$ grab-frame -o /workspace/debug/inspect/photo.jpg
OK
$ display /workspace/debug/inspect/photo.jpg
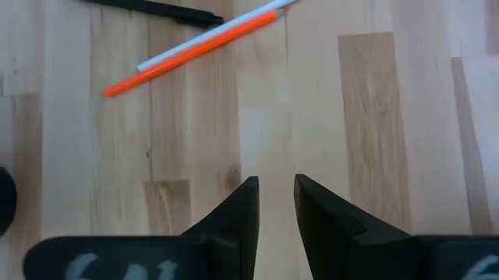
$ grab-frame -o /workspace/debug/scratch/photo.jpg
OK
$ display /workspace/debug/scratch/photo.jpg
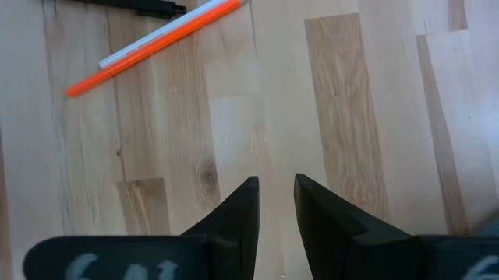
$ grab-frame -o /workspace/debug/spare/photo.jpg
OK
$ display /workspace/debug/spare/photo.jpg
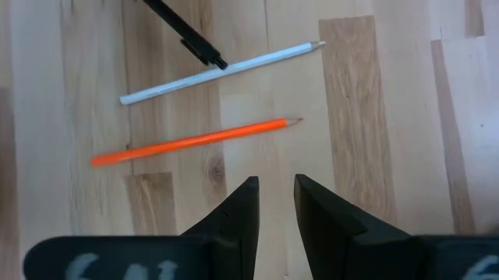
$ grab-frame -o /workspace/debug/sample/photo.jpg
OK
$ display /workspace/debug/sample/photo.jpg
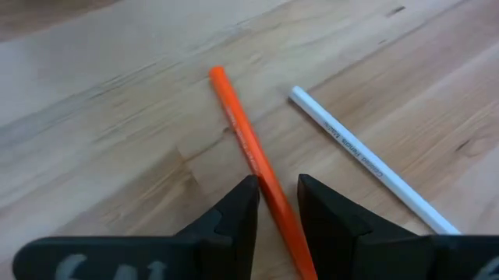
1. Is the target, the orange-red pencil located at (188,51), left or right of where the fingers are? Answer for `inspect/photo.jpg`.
Left
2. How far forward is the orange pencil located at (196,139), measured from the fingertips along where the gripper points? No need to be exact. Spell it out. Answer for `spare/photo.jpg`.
Four inches
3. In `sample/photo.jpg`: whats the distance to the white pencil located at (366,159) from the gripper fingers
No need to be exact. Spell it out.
Two inches
